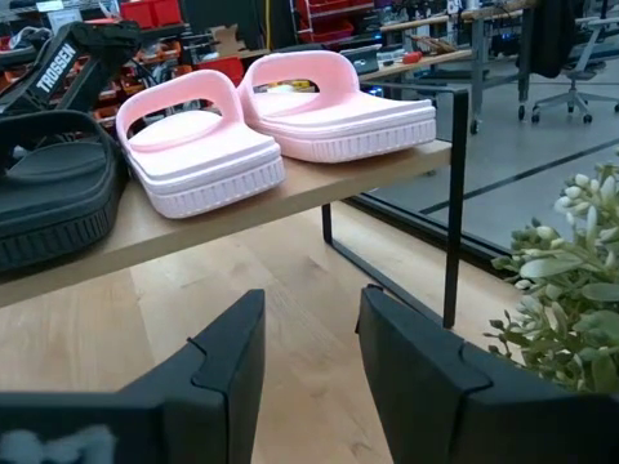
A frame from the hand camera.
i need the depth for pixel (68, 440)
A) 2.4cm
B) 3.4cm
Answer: B) 3.4cm
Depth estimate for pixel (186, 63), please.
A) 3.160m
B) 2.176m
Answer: B) 2.176m
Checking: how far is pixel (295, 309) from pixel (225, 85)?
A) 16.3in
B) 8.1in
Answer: B) 8.1in
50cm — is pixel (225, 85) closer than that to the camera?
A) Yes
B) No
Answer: A) Yes
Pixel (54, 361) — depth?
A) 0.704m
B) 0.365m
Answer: B) 0.365m
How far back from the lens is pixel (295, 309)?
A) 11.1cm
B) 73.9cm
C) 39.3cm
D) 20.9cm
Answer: C) 39.3cm
